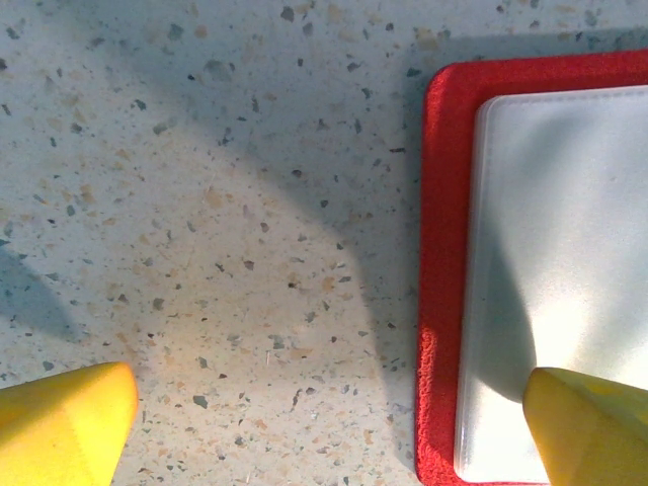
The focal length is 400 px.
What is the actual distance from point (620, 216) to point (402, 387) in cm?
6.2

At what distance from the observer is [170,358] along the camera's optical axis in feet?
0.320

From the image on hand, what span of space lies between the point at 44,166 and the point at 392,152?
0.242ft

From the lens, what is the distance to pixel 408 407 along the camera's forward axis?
0.101 meters

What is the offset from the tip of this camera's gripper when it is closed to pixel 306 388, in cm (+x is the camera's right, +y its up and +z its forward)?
(-0.6, -0.3, 0.7)

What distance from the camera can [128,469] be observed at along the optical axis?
109 millimetres

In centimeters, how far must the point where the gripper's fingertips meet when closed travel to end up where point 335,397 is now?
0.9

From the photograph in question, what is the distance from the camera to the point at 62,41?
0.075 metres

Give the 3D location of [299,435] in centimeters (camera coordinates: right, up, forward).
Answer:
(-0.7, -5.2, 10.5)

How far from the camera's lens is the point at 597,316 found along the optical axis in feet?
0.298

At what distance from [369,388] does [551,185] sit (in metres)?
0.063

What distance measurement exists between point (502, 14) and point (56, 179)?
9.6 cm

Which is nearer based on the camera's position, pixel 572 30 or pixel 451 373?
pixel 572 30

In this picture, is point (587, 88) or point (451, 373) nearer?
point (587, 88)

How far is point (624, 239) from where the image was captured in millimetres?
84

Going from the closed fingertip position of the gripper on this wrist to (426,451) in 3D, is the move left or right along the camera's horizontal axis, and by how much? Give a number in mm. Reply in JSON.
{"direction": "right", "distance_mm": 26}

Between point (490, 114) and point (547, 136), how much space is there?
12 millimetres

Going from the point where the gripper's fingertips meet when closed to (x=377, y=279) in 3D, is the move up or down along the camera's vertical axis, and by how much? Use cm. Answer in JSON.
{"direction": "up", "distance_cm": 2.6}

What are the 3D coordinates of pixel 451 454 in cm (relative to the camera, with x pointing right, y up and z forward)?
(3.4, -5.7, 10.5)

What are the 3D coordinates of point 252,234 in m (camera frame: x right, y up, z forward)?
(-0.016, 0.002, 0.087)

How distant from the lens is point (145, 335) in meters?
0.096

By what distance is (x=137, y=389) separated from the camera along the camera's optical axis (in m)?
0.094

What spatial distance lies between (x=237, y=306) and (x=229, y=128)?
4.0 centimetres

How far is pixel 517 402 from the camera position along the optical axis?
0.096 metres
